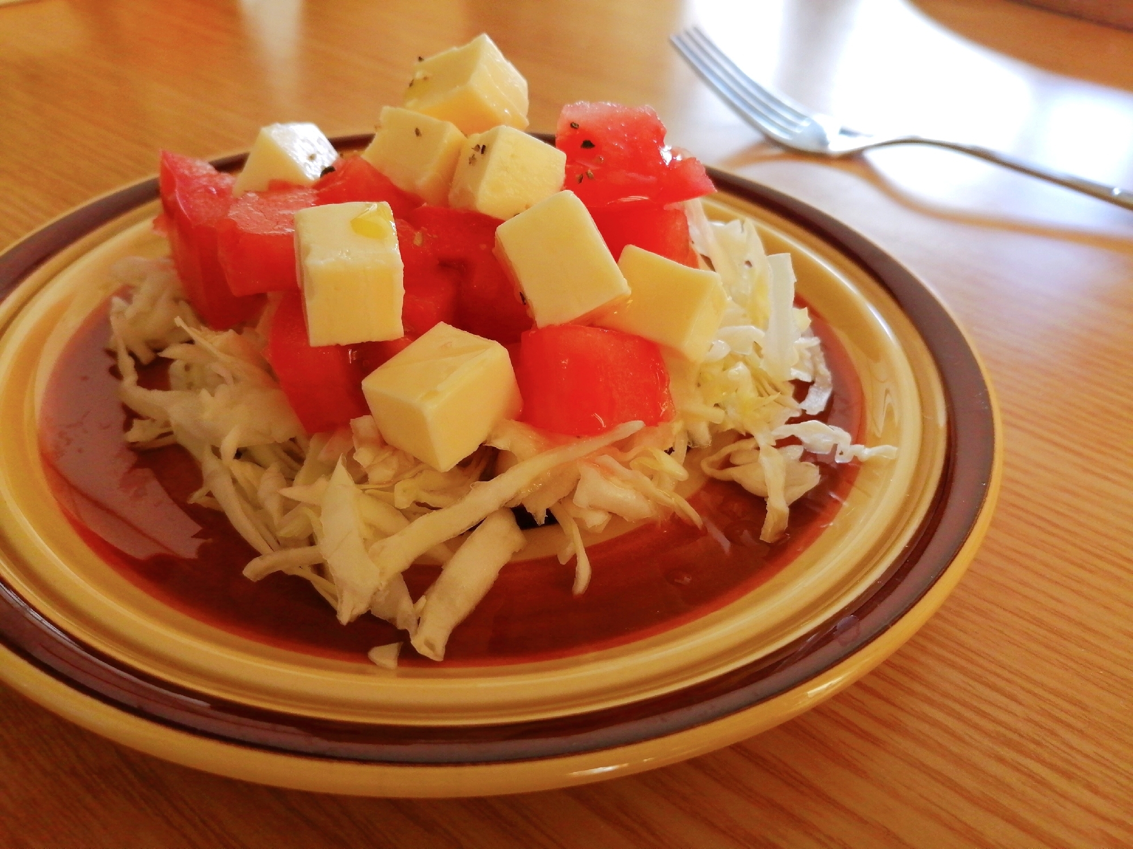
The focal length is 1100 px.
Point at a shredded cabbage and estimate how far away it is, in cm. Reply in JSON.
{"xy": [540, 472], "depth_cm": 17.3}
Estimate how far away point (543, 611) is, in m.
0.159
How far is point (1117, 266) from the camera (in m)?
0.267
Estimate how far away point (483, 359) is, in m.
0.165
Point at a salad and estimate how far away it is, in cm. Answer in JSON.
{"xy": [466, 347], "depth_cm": 16.8}
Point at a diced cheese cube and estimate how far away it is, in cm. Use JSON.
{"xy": [443, 395], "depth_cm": 15.9}
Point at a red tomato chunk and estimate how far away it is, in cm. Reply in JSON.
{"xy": [199, 237], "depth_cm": 19.0}
